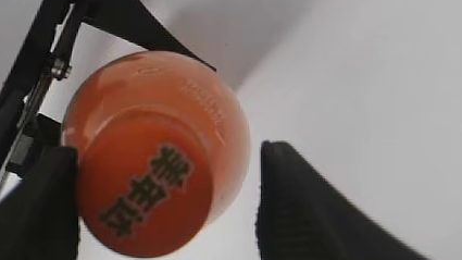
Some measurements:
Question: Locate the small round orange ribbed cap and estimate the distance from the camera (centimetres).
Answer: x=153, y=153, 10.9 cm

